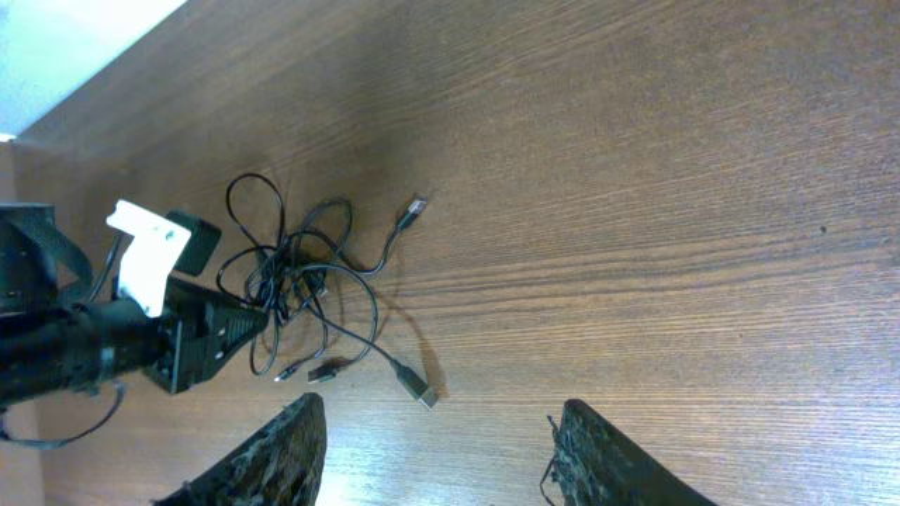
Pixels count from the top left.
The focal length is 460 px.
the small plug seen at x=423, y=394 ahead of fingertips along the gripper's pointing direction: 227 mm.
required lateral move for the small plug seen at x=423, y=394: Left.
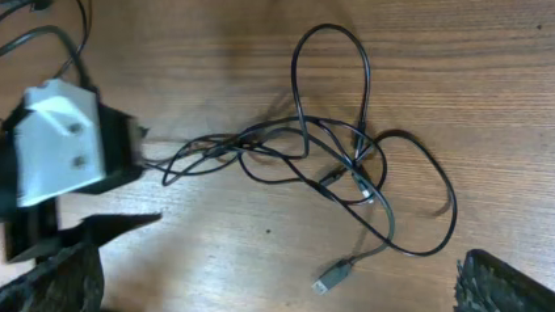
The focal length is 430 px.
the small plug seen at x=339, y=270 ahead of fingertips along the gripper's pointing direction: 218 mm.
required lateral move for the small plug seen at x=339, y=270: Right.
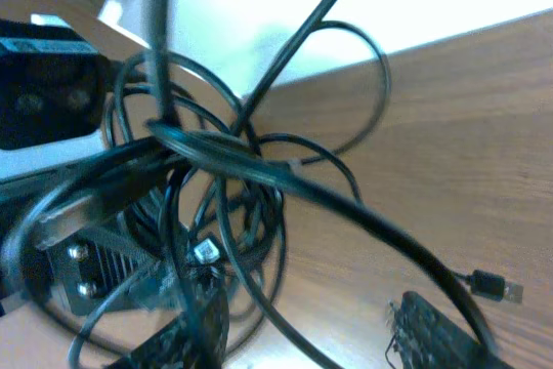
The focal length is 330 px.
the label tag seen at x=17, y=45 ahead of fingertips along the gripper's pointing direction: 57 mm.
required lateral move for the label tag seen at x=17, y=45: Left.
